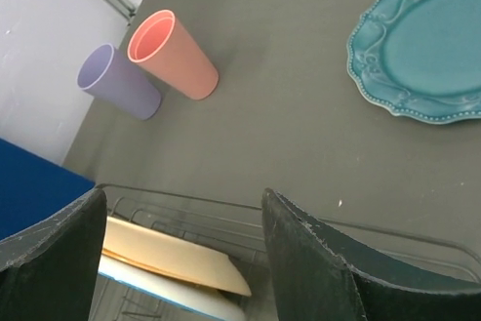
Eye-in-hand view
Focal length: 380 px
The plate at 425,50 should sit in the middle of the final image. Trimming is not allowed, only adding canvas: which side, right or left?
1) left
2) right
2) right
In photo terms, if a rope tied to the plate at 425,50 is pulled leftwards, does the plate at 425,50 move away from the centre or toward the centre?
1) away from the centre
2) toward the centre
2) toward the centre
